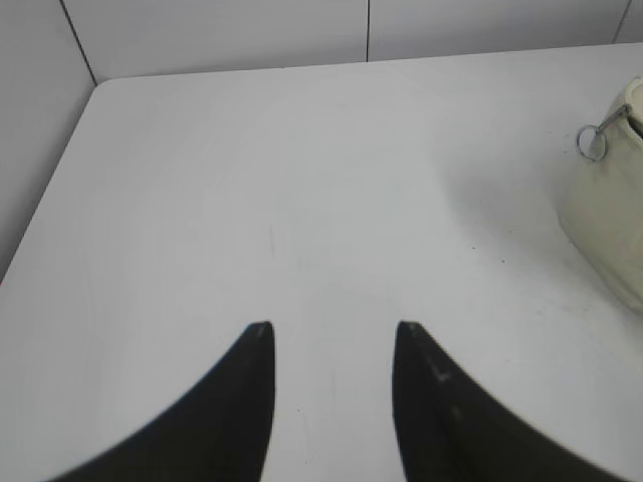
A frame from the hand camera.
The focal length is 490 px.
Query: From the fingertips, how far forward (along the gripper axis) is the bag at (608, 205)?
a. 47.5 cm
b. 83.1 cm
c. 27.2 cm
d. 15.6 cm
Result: c
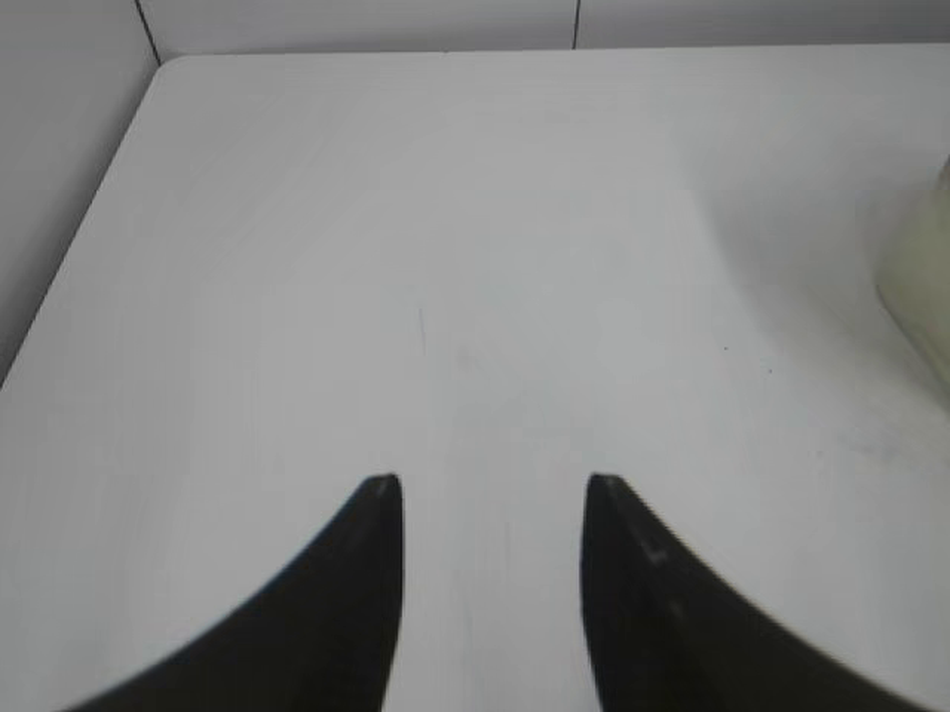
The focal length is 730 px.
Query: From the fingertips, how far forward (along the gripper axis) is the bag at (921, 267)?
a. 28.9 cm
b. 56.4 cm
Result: a
